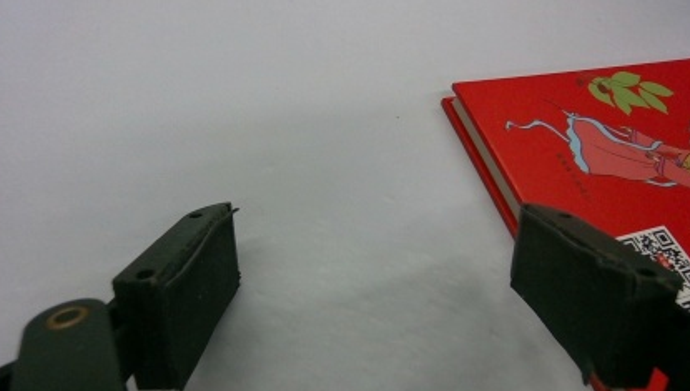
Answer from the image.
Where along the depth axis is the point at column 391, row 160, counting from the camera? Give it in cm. Around 12.9 cm.
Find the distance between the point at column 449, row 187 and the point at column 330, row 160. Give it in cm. Around 4.3 cm.
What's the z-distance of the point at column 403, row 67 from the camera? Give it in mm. Around 156 mm.
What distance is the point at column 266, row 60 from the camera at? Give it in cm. Around 14.7 cm.
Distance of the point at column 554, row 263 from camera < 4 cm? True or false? False.
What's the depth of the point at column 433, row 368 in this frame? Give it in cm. Around 9.5 cm.
